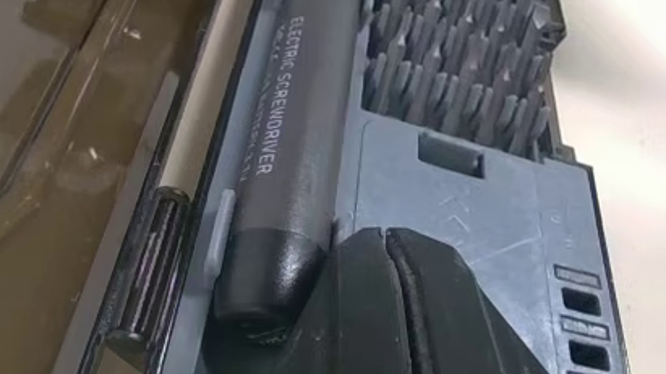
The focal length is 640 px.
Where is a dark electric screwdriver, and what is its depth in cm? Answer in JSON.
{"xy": [279, 242], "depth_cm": 10.0}
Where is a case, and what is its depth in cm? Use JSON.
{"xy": [34, 55], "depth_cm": 12.9}
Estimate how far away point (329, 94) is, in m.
0.122
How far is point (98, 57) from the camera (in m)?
0.133
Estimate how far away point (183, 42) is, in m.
0.144
